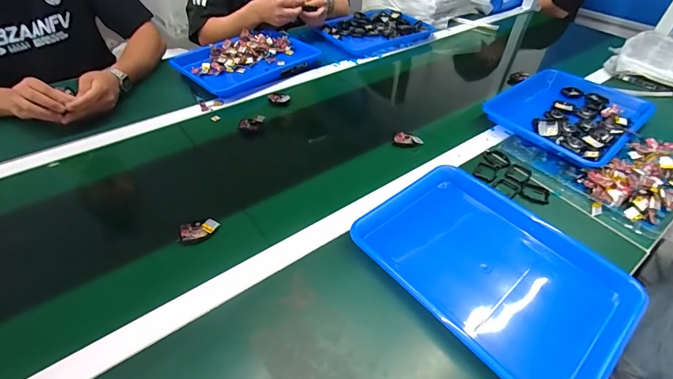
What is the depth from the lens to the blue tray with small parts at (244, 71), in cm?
92.0
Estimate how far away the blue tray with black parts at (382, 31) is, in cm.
109.6
